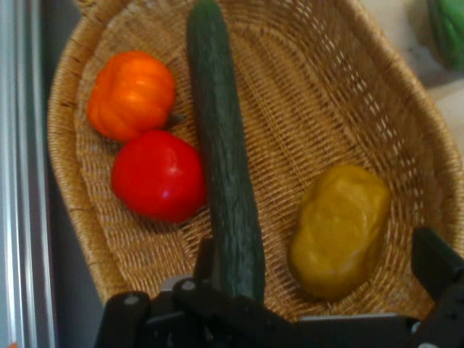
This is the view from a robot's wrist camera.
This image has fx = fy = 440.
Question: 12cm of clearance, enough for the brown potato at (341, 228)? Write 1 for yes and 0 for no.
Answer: 1

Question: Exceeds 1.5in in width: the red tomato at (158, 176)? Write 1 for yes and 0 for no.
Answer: 1

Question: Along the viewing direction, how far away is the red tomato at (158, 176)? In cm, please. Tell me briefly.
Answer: From the viewpoint of this photo, the red tomato at (158, 176) is 32.8cm away.

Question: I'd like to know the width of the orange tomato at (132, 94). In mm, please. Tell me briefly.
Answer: A gripper closing on the orange tomato at (132, 94) needs an opening of about 70mm.

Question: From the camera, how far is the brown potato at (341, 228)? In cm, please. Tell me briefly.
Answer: Relative to the camera, the brown potato at (341, 228) sits at a depth of 28.4cm.

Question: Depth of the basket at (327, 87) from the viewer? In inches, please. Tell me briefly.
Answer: From the lens, the basket at (327, 87) is about 14.0in away.

